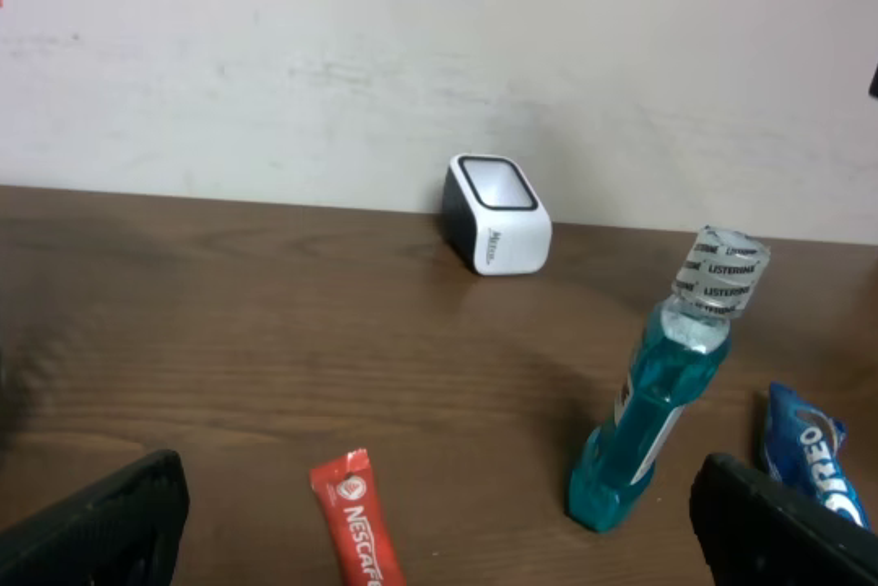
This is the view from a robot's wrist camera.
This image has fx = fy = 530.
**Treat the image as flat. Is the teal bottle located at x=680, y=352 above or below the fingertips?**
above

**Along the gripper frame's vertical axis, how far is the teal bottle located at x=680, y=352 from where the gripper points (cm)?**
5.9 centimetres down

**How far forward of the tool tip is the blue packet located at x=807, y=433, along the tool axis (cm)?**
19.1 centimetres

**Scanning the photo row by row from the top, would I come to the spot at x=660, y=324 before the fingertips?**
yep

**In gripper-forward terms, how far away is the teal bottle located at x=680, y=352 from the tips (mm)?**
137 millimetres

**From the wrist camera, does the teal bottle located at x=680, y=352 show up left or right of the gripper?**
right

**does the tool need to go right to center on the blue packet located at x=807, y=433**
yep

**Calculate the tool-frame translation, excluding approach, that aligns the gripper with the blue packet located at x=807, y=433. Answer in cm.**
23.7 centimetres to the right, then 15.5 centimetres down

